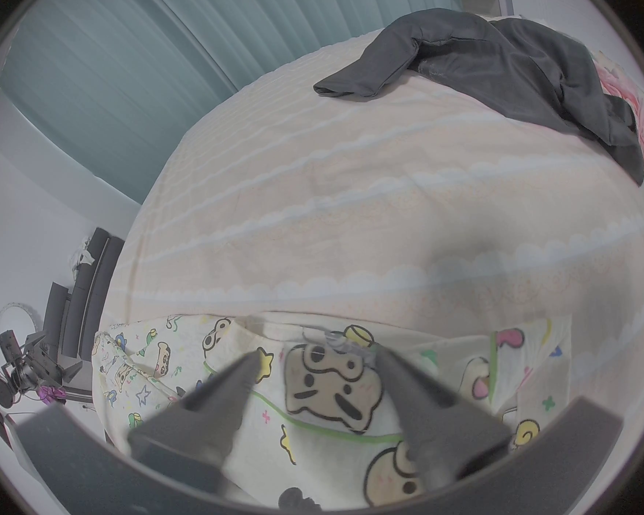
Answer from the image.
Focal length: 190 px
Which is closer: the point at (319, 87), the point at (185, 302)?
point at (185, 302)
Need the farther of the point at (344, 321) and the point at (253, 231) from the camera.
point at (253, 231)
Compare the depth of the point at (467, 204) and the point at (193, 227); which is closer to the camera?
point at (467, 204)
Estimate the true distance between the point at (253, 231) and the point at (467, 204). I need it in centimeters. No need to be exact. Just the number.
19
how far between the point at (193, 227) and the point at (353, 134)
I need it in centimeters. No need to be exact. Just the number.
26
Estimate the camera's range to the point at (353, 134). I need it in centimeters. No need to be exact. Just the number.
19
